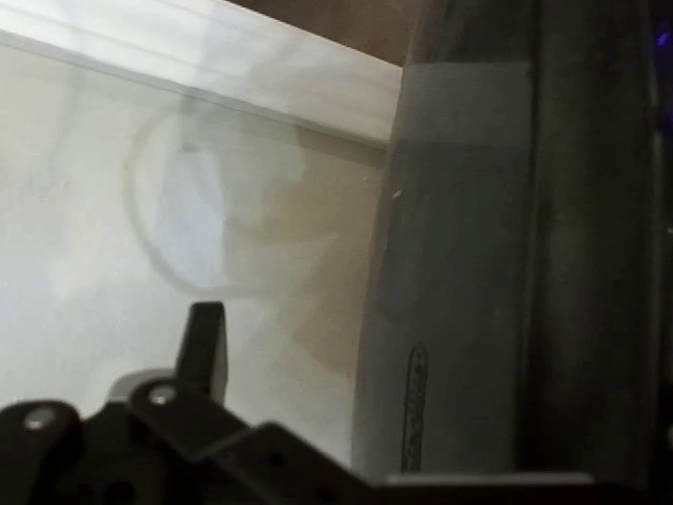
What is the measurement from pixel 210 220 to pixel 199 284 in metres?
0.037

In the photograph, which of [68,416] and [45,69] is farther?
[45,69]

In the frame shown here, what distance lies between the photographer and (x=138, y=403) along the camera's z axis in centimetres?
11.0

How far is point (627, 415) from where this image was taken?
0.128m

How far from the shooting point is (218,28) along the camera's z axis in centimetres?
39.4

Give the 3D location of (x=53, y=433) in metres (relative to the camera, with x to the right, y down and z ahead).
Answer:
(-0.042, 0.027, 0.099)

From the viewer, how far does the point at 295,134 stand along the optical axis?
1.418 feet

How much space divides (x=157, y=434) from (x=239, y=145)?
317 millimetres

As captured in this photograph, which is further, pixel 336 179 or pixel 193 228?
pixel 336 179

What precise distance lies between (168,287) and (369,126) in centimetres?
17.6

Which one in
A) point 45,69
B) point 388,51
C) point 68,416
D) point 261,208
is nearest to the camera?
point 68,416

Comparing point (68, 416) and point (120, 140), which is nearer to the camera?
point (68, 416)

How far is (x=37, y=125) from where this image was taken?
330mm

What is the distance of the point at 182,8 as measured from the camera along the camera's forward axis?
38.1 centimetres

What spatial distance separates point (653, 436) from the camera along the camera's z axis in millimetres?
124

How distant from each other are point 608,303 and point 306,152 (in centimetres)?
31.9

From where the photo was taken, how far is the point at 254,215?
1.344 feet

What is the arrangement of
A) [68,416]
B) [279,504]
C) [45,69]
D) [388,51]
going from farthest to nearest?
[388,51] → [45,69] → [68,416] → [279,504]

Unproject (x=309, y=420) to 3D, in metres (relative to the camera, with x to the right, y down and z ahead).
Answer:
(-0.017, 0.105, 0.429)

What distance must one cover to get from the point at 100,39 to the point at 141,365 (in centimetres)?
17.2

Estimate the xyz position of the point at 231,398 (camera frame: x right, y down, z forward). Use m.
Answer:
(-0.061, 0.084, 0.393)

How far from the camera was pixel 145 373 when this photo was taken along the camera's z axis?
0.349 metres

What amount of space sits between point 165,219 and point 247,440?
0.960 ft
